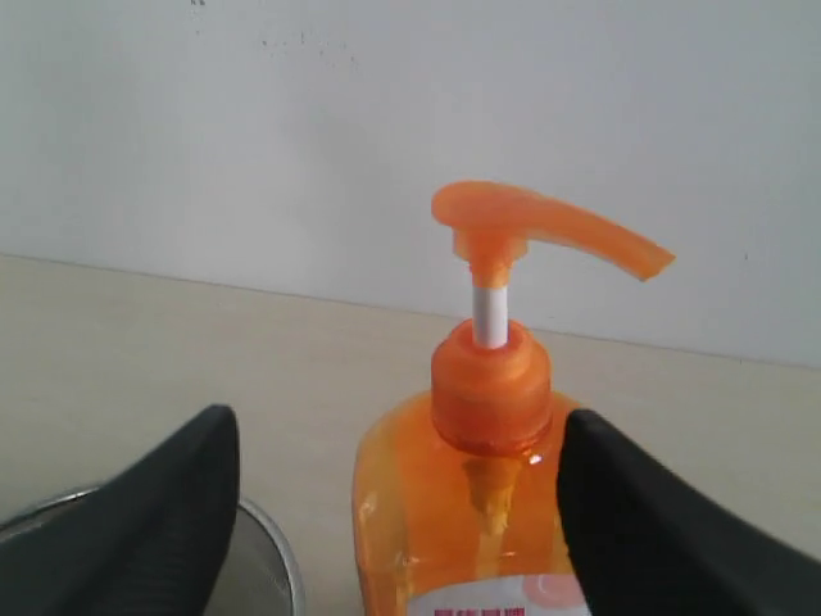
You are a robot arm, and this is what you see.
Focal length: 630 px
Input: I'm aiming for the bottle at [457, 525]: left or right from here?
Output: Pretty sure it's right.
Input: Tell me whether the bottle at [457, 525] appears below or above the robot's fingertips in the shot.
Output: The bottle at [457, 525] appears below the robot's fingertips in the shot.
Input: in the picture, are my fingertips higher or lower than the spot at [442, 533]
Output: The fingertips are higher in the picture.
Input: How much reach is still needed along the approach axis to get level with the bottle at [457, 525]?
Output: Around 5.2 cm to go.
